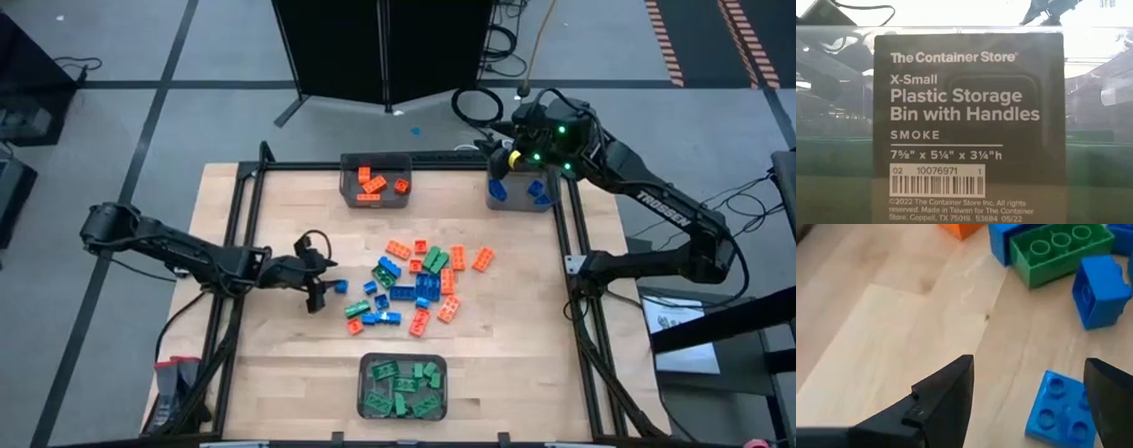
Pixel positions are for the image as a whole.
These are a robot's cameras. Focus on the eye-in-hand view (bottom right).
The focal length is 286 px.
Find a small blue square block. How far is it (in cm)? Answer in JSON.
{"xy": [1058, 414], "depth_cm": 14.6}
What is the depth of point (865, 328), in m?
0.189
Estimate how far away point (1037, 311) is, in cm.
19.0
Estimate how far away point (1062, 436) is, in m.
0.141
